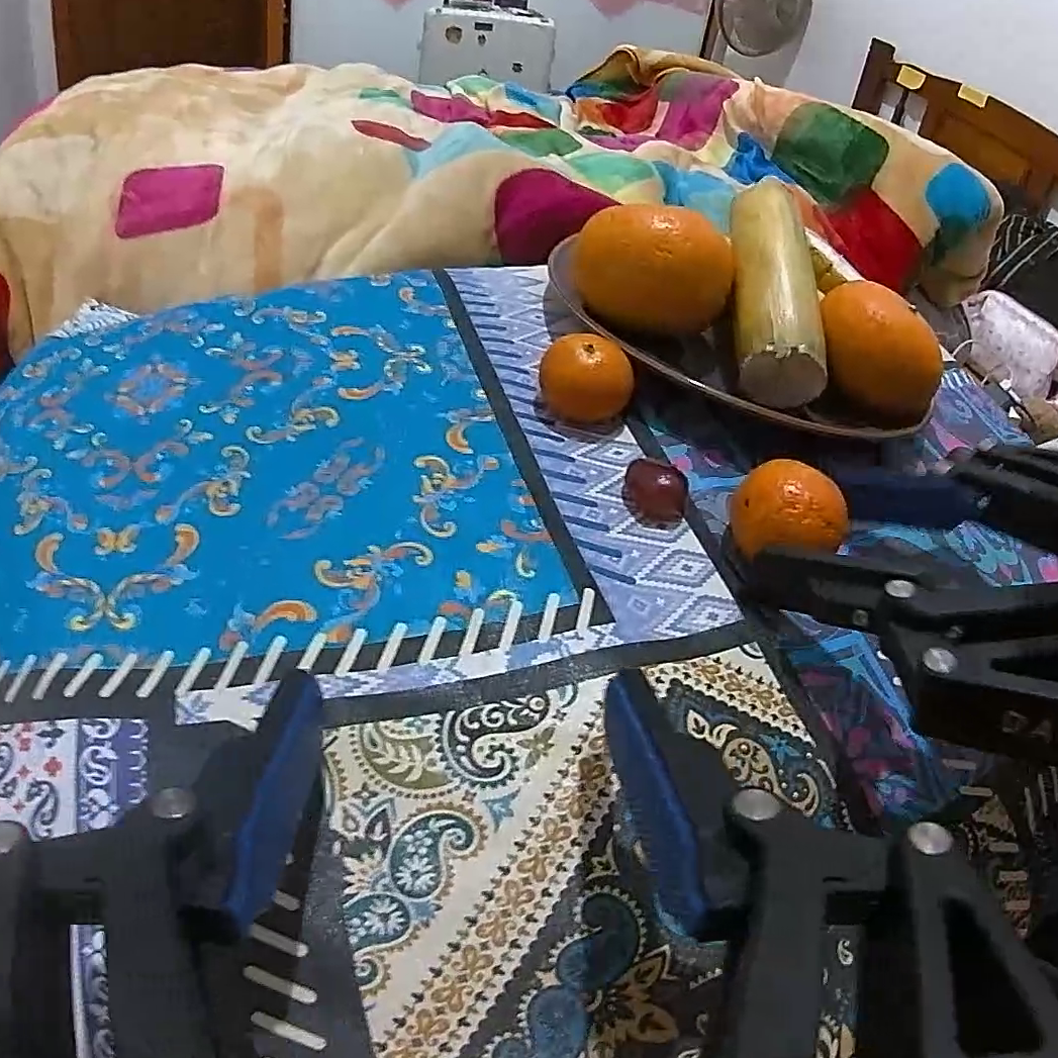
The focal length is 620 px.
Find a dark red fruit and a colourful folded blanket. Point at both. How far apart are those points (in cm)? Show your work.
Dark red fruit: pixel (656, 485), depth ~ 18.2 cm
Colourful folded blanket: pixel (283, 166), depth ~ 43.8 cm
Difference in the image plane ~ 35.4 cm
Depth difference = 43.8 - 18.2 = 25.6 cm
Total distance = sqrt(difference in the image plane**2 + depth difference**2) = sqrt(35.4**2 + 25.6**2) = 43.7 cm
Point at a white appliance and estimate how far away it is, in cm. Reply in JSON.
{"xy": [484, 41], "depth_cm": 128.1}
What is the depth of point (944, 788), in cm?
12.1
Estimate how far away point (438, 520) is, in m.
0.18
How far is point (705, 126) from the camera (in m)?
0.72
